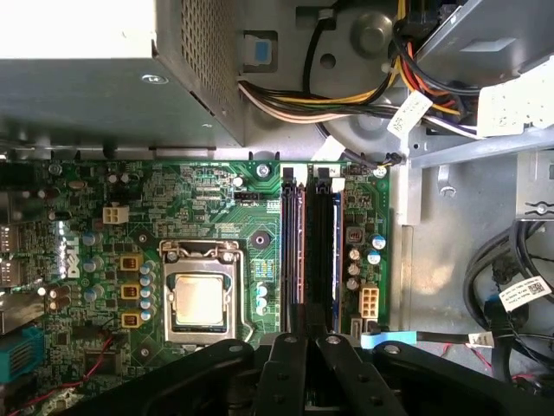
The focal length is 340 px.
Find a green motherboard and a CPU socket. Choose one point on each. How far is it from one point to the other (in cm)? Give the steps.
Green motherboard: at (158, 255), depth ≈ 21.7 cm
CPU socket: at (202, 270), depth ≈ 21.3 cm
Offset across the image ≈ 3.0 cm
Depth offset = 21.7 − 21.3 = 0.4 cm
Distance = √(offset across the image² + depth offset²) = √(3.0² + 0.4²) = 3.0 cm
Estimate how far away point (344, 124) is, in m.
0.22
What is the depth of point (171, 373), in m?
0.09
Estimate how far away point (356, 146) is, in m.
0.22
